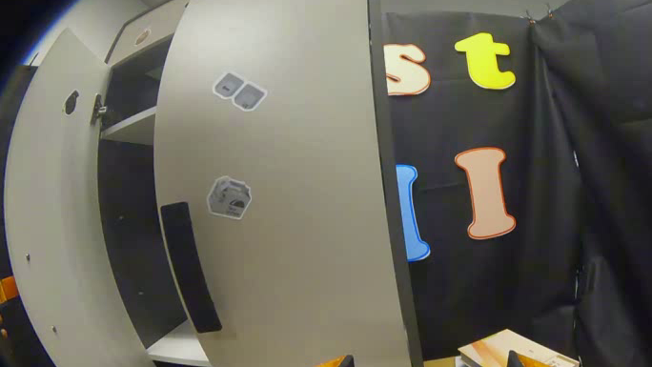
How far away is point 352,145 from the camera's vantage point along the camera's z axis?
31.0 cm

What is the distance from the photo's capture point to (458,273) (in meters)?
0.721

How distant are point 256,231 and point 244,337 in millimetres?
133

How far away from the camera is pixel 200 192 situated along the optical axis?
286mm

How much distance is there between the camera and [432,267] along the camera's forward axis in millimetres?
727

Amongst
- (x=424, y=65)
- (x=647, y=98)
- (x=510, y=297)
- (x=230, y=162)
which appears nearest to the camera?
(x=230, y=162)

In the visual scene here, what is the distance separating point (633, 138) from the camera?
0.428 metres

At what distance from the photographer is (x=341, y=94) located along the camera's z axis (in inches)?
12.28

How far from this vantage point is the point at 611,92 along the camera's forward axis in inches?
19.15

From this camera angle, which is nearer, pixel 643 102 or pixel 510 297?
pixel 643 102

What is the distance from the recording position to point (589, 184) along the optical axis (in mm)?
603

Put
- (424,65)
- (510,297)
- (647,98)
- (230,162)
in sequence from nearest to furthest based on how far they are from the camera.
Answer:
(230,162), (647,98), (510,297), (424,65)

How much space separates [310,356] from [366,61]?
376 millimetres

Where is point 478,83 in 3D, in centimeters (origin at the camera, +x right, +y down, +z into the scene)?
(43.5, -37.4, 81.4)

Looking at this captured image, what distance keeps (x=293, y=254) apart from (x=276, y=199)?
0.063m

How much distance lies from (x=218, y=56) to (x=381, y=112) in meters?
0.201

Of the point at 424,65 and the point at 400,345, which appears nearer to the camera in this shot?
the point at 400,345

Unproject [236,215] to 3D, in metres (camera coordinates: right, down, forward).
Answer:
(-0.090, 0.032, 0.291)

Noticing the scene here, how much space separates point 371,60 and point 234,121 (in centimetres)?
16.4

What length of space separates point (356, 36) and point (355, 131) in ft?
0.442

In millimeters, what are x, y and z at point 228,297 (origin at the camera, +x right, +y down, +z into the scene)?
(-110, 125, 286)

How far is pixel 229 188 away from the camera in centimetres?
29.1

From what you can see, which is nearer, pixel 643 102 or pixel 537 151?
pixel 643 102
